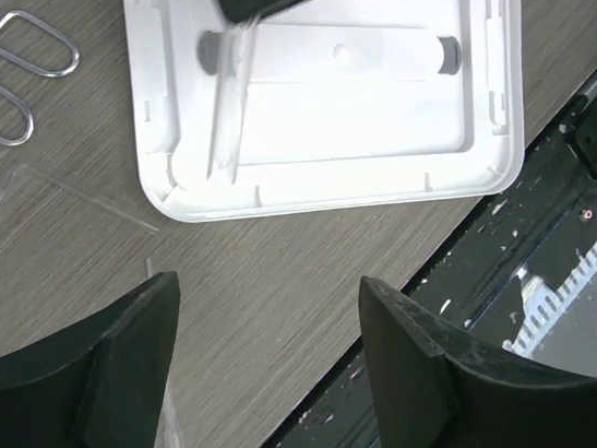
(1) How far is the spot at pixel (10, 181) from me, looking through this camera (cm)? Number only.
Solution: 27.6
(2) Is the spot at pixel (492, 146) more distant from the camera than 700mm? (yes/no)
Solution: no
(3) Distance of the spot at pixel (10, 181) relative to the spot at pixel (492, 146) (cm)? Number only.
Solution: 34.8
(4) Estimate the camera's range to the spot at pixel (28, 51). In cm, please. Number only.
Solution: 27.4
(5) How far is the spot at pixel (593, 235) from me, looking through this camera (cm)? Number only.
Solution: 43.5
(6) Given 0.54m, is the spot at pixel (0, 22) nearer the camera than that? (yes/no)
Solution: yes
